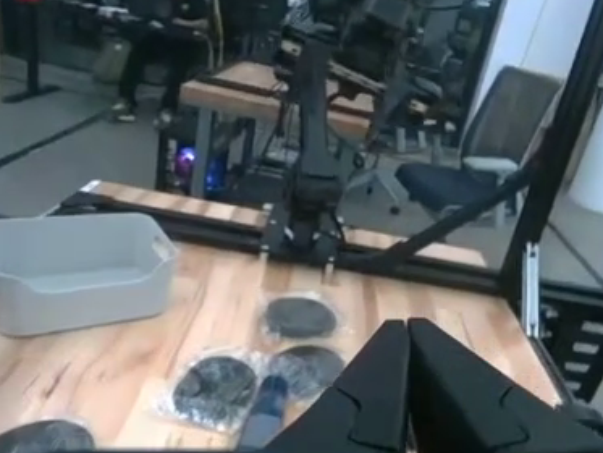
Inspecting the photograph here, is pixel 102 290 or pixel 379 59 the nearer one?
pixel 379 59

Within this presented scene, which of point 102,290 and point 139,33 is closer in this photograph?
point 102,290

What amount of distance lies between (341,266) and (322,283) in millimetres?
68

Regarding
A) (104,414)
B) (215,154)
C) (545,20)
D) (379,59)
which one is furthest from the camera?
(545,20)

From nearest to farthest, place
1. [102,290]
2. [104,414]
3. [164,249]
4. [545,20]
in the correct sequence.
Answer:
1. [104,414]
2. [102,290]
3. [164,249]
4. [545,20]

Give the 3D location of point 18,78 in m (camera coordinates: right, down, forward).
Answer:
(-2.411, -1.269, 4.836)

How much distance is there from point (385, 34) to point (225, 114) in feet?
5.972

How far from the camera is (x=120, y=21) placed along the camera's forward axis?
4.243 meters

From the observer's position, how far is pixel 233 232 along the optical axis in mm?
897

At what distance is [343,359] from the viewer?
25.36 inches

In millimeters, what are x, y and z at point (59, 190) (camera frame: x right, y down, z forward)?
(-1316, -196, 3046)

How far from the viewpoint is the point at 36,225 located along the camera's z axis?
67.5cm

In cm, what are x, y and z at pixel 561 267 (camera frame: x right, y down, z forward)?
(171.6, 27.1, 326.5)

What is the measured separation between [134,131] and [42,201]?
1564mm

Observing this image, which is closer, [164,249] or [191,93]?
[164,249]

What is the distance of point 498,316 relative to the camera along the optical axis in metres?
0.812

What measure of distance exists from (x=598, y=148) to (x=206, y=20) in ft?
10.902

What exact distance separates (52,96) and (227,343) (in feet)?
15.833

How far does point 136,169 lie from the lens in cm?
355.1

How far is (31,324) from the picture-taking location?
23.32 inches

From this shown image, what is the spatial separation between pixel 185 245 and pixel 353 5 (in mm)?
457

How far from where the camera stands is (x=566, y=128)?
0.750 metres

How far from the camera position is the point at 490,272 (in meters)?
0.911
